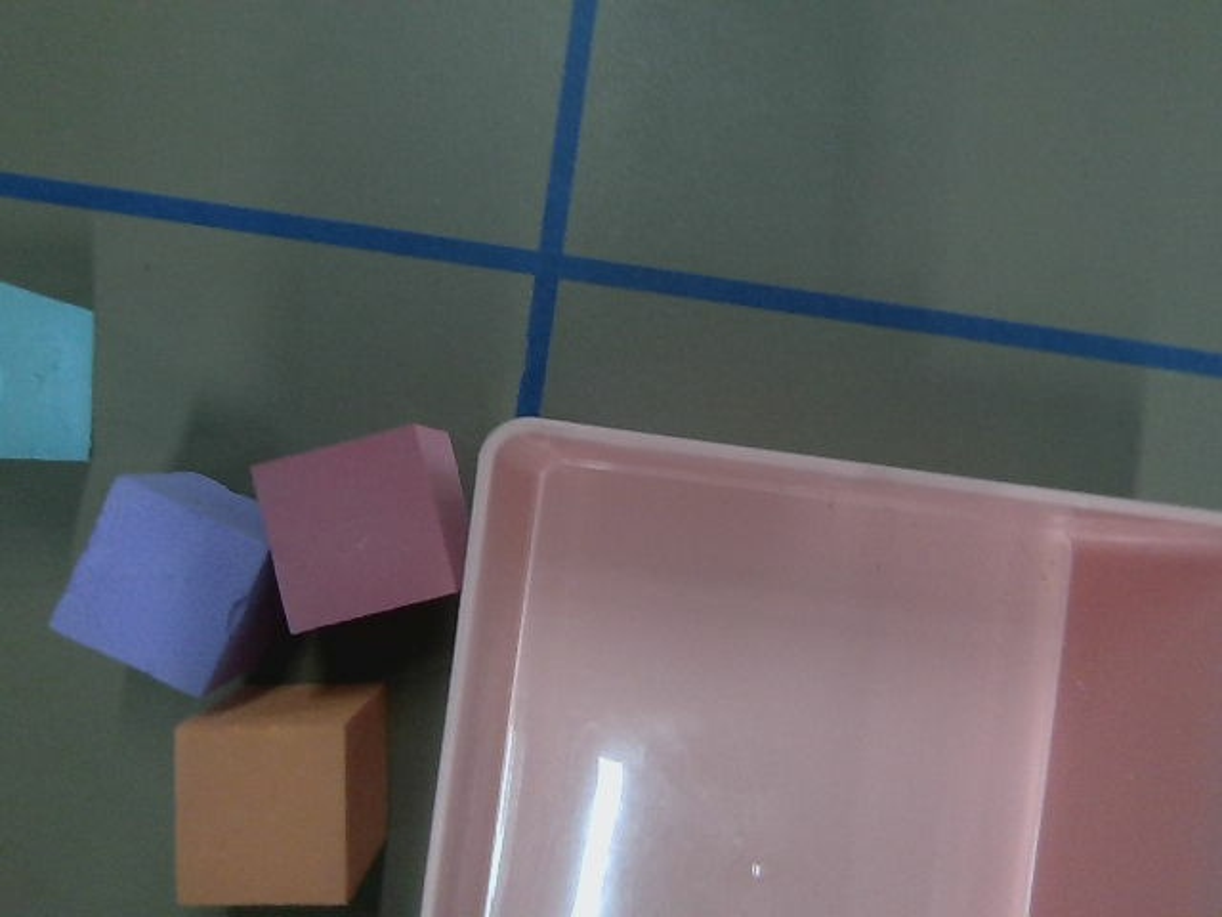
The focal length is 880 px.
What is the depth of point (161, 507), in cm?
30.9
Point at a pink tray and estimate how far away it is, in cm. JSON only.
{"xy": [766, 682], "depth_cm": 36.6}
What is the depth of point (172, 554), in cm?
30.9
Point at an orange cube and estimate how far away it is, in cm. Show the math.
Location: (277, 768)
Opposite edges: (176, 794), (386, 794)
Apparent size = 386 - 176 = 210 px
Real size ≈ 7.8 cm
Distance = focal length · real size / apparent size = 880 · 7.8 / 210 = 32.7 cm
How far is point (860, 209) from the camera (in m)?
0.37
